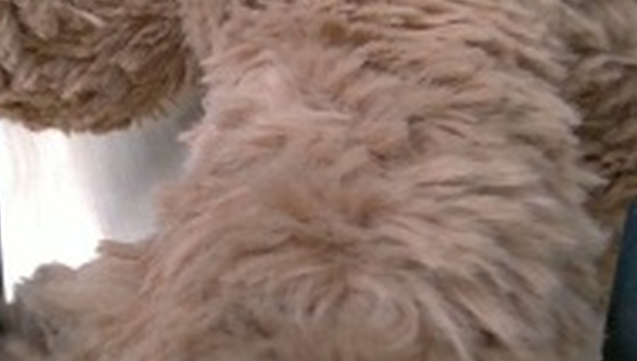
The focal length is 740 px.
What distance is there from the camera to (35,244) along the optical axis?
8.73 inches

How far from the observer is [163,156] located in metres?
0.237

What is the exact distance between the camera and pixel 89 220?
224 mm

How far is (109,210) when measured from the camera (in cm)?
22.6

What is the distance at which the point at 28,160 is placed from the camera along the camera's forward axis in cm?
24.7

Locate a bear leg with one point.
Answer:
(328, 328)
